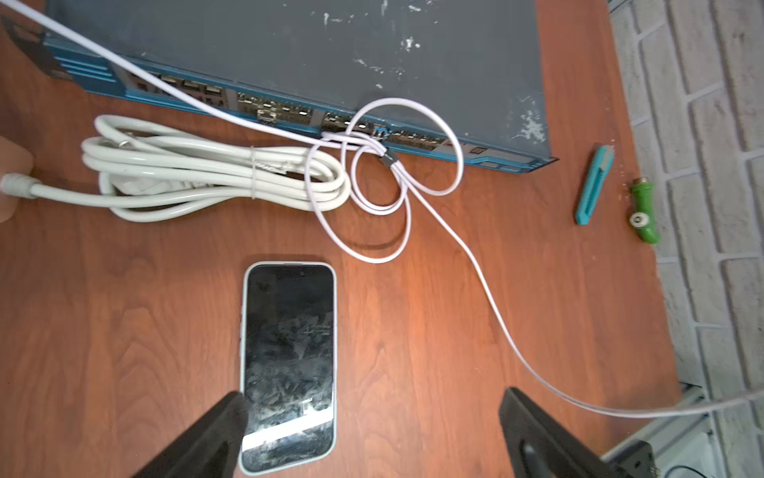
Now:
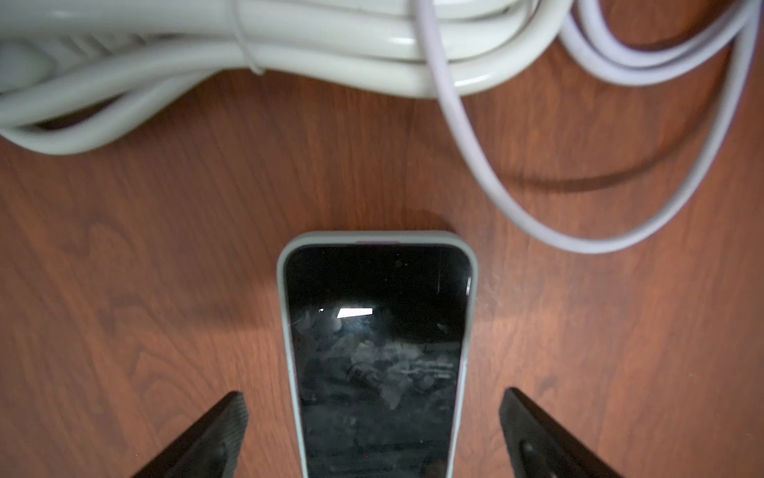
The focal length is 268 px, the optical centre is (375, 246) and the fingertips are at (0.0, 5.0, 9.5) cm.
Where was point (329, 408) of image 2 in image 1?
[263, 362]
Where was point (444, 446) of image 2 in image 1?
[329, 388]
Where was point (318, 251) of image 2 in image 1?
[266, 268]
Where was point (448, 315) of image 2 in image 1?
[326, 299]
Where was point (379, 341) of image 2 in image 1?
[293, 315]
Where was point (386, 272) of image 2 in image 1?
[296, 278]
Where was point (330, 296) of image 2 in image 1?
[269, 291]
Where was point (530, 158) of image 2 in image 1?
[352, 236]
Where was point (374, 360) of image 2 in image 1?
[290, 326]
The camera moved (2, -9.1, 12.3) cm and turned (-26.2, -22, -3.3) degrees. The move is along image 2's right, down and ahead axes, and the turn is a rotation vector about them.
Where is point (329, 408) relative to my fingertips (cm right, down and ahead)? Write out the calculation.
Match in image 1: (263, 362)
Lens distortion: small
Corrected for the turn = (263, 362) rotated by (26.2, 22, 3.3) degrees = (375, 225)
Parallax in y = 225 - 408 = -183 px
Pixels from centre = 225 - 246 = -21 px
Depth = (focal length · move down - pixels from centre · move ahead) / parallax = (268 · (-9.1) - (-21) · 12.3) / (-183) = (-2438.8 - (-258.3)) / (-183) = -2180.5 / (-183) = 11.9 cm
Right of the camera ≈ -2.0 cm
Down from the camera ≈ 6.7 cm
Offset = (right, down, depth) - fingertips = (-2.0, 6.7, 11.9) - (0.0, 5.0, 9.5) = (-2.0, 1.7, 2.4) cm
Is that point where the fingertips would close? no
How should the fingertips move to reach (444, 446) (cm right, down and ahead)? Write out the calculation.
Match in image 1: (329, 388)
Lens distortion: small
Corrected for the turn = (329, 388) rotated by (26.2, 22, 3.3) degrees = (430, 254)
Parallax in y = 254 - 446 = -192 px
Pixels from centre = 254 - 246 = 8 px
Depth = (focal length · move down - pixels from centre · move ahead) / parallax = (268 · (-9.1) - 8 · 12.3) / (-192) = (-2438.8 - 98.4) / (-192) = -2537.2 / (-192) = 13.2 cm
Right of the camera ≈ 3.4 cm
Down from the camera ≈ 9.2 cm
Offset = (right, down, depth) - fingertips = (3.4, 9.2, 13.2) - (0.0, 5.0, 9.5) = (3.4, 4.2, 3.7) cm
Is that point where the fingertips would close? no
